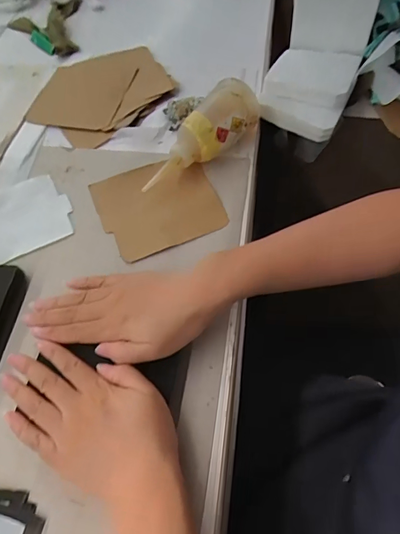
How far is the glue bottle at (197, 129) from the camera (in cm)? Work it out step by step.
Opposite edges: (142, 191), (248, 86)
Actual span ≈ 17.8 cm
Apparent span = √((248 − 142)² + (191 − 86)²) = 149 px
Focal length ≈ 400 px
Distance from the camera = focal length × actual span / apparent span = 400 × 17.8 / 149 = 47.8 cm
